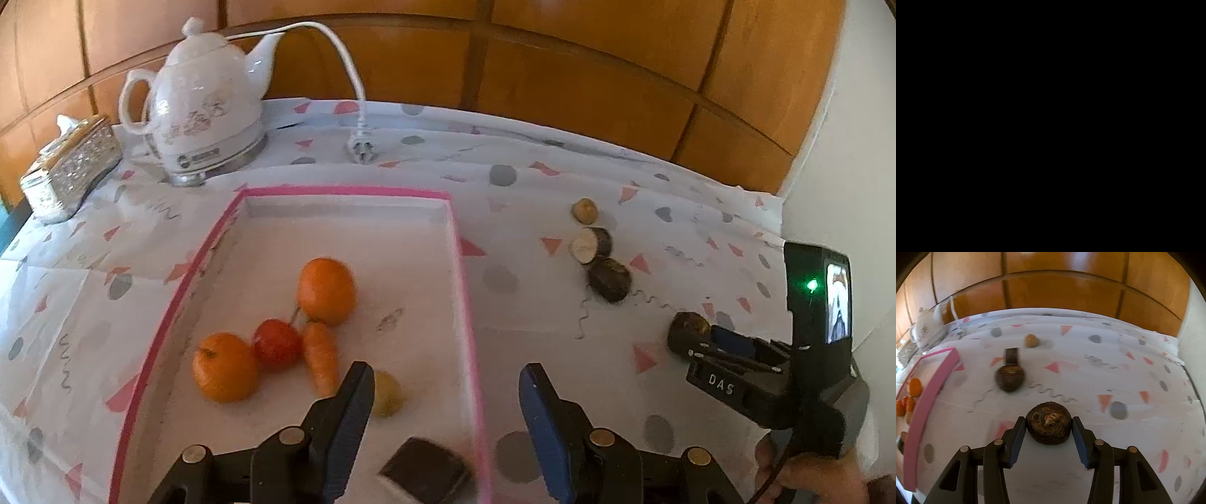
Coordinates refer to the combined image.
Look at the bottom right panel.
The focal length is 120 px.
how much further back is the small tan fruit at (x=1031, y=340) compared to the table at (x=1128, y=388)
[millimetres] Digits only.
50
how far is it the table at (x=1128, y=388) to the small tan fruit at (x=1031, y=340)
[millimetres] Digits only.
194
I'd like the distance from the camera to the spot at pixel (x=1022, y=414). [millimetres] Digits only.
138
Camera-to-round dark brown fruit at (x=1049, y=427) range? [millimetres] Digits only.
100
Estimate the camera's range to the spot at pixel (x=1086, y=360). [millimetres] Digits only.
202
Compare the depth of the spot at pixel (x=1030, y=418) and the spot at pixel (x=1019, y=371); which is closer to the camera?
spot at pixel (x=1030, y=418)
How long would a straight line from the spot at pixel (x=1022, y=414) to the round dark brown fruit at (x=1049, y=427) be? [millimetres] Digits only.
49
